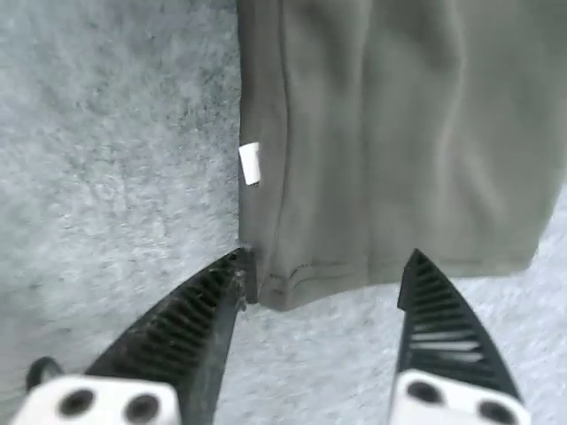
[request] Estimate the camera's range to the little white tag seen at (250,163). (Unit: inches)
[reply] 6.5 inches
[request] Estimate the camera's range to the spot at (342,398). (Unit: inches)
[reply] 9.8 inches
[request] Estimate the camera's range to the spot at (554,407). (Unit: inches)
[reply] 13.8 inches
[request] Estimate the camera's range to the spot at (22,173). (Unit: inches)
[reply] 5.6 inches
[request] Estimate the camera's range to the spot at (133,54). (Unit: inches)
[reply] 5.4 inches
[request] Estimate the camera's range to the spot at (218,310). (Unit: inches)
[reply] 4.1 inches
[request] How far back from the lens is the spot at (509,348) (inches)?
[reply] 11.1 inches
